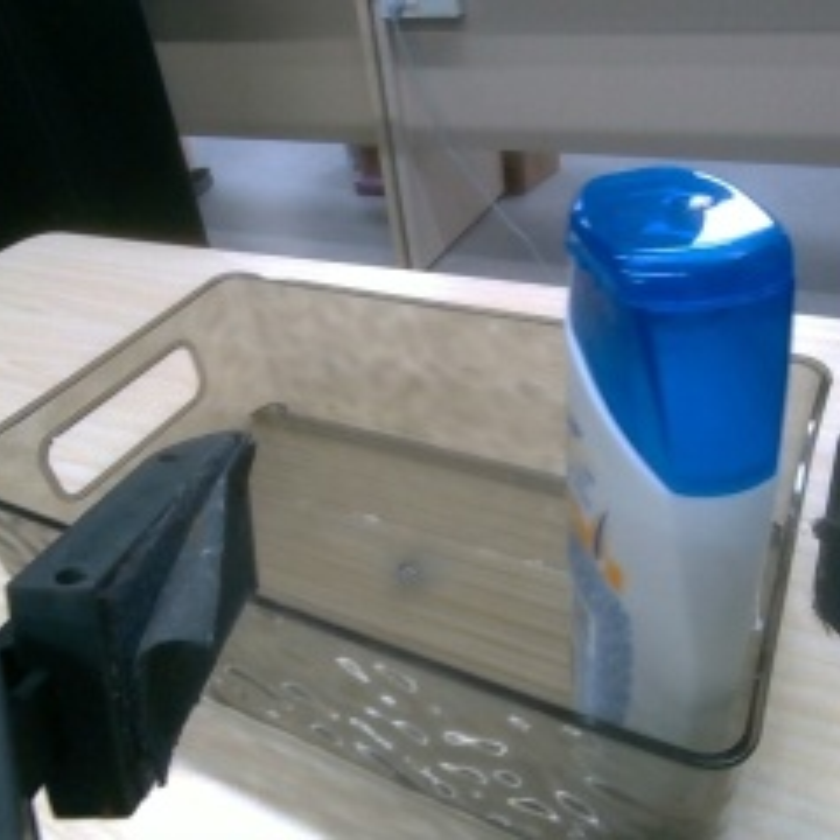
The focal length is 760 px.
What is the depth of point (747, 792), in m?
0.22
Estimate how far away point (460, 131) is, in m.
1.63
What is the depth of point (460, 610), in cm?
28.1
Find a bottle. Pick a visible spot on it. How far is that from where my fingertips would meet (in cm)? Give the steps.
Where the fingertips would meet: pixel (524, 478), depth ≈ 11.2 cm
Bottle: pixel (670, 435), depth ≈ 12.3 cm
Forward = object depth - fingertip depth = 12.3 - 11.2 = 1.1 cm
Right of the fingertips ≈ 2.5 cm
Down from the fingertips ≈ -0.6 cm
Distance = √(forward² + right² + down²) = √(1.1² + 2.5² + (-0.6)²) = 2.8 cm
